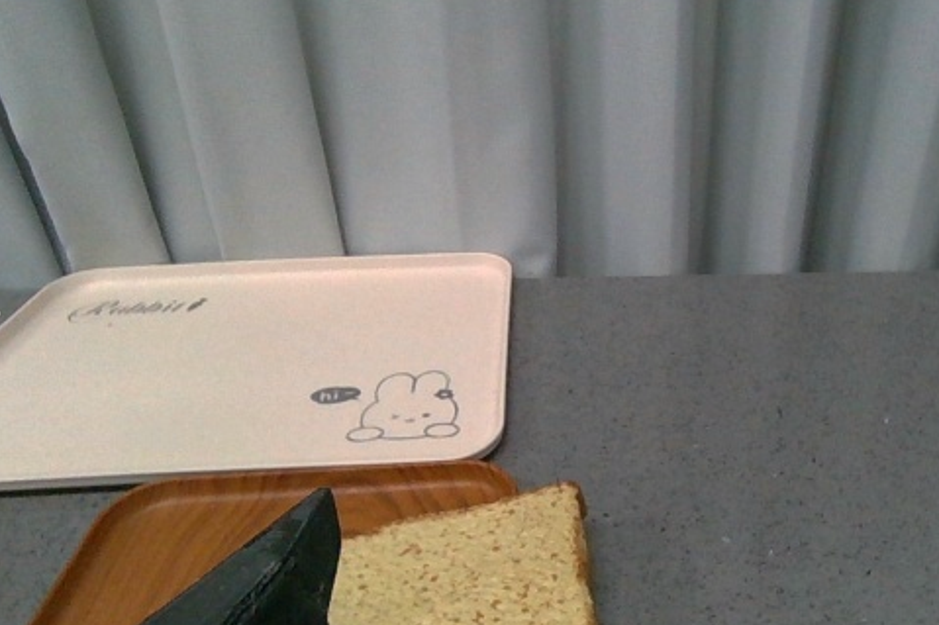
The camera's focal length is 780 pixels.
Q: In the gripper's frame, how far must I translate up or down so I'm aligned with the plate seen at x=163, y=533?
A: Down by 230 millimetres
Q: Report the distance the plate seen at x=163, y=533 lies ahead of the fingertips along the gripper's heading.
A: Approximately 226 millimetres
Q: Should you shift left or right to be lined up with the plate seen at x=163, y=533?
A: Left
